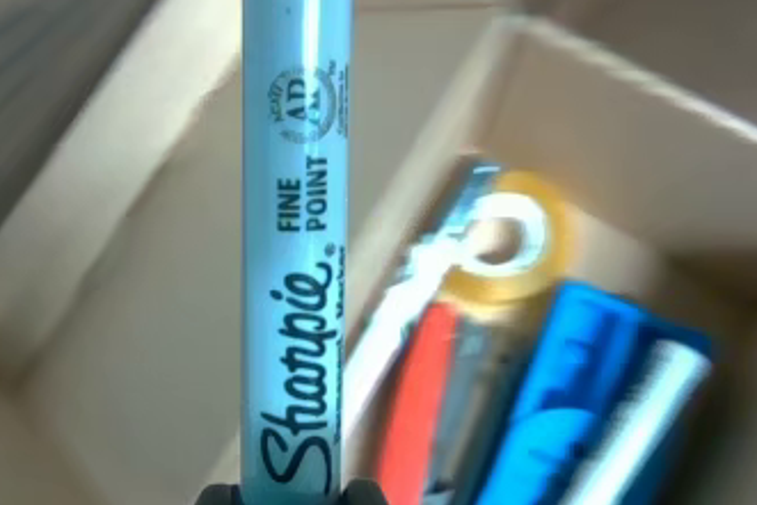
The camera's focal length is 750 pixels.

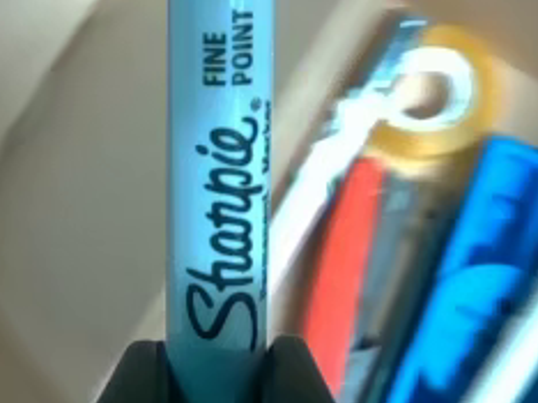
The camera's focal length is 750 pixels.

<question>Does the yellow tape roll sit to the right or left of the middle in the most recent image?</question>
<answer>Right.</answer>
